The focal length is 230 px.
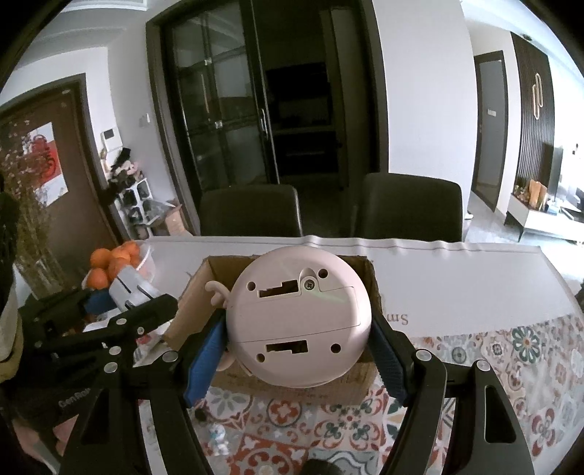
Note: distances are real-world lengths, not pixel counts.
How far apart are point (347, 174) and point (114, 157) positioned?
198.6cm

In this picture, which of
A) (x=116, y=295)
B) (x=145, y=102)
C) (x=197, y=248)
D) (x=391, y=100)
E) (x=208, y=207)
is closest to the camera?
(x=116, y=295)

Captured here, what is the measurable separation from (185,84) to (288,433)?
1901 mm

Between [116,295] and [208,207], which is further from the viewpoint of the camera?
[208,207]

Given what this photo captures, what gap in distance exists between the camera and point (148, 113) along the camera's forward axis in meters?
1.213

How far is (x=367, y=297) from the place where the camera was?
0.096 metres

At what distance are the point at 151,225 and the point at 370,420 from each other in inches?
75.07

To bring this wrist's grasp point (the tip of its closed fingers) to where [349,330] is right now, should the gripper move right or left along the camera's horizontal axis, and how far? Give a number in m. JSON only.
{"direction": "right", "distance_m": 0.021}

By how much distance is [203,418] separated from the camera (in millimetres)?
244

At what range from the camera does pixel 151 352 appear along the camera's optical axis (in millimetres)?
344

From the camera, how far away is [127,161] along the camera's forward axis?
142.0 centimetres

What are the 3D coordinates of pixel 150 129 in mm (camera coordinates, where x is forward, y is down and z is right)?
(1293, -947, -1128)

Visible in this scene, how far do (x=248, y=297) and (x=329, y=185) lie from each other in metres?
1.588

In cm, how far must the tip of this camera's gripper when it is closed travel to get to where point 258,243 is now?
49.9

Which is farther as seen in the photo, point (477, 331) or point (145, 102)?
point (145, 102)

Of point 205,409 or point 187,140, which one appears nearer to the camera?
point 205,409

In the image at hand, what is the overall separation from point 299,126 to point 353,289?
150.1 cm

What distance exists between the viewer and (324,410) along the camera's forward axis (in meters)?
0.251

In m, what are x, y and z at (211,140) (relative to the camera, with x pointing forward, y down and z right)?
(1.411, -0.806, -0.606)

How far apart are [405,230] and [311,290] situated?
68.5 centimetres

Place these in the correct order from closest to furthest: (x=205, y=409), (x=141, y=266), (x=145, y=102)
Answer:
(x=205, y=409), (x=141, y=266), (x=145, y=102)

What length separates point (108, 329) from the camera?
0.082m

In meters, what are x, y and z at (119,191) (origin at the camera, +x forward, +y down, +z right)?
(1.394, -0.500, -1.457)

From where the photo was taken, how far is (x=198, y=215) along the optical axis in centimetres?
179.4

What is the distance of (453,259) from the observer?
453 millimetres

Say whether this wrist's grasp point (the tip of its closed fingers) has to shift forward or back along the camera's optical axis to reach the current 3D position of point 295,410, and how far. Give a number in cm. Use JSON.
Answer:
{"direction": "forward", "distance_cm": 12.6}

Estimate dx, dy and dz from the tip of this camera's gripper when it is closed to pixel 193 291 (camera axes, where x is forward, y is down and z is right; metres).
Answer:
(0.144, 0.016, -0.136)
